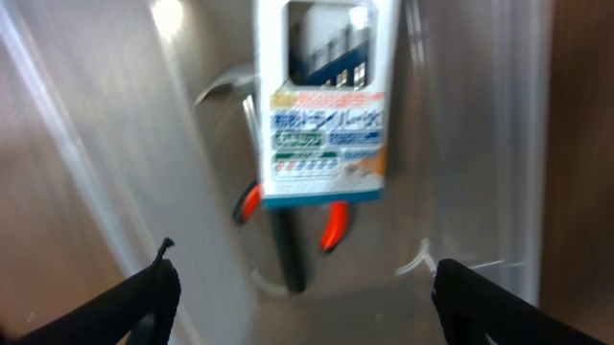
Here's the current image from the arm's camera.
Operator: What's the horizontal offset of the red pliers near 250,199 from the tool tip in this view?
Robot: Left 4.0 centimeters
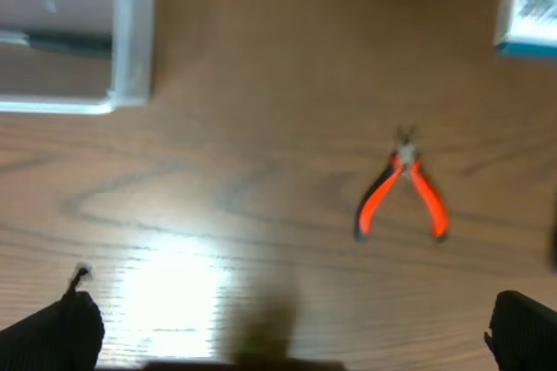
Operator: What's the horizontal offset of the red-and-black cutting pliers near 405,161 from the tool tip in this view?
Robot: Right 10.1 centimeters
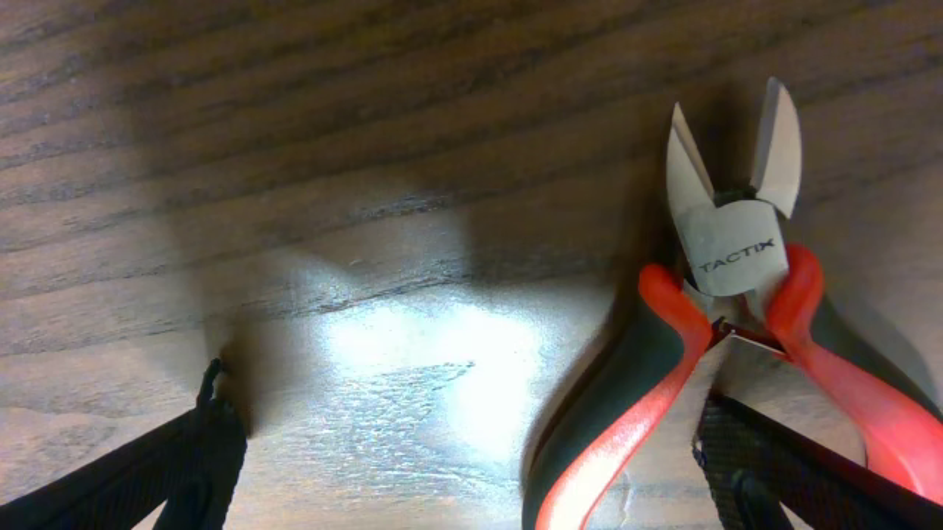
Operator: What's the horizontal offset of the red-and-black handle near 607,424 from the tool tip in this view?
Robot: Right 2.4 centimeters
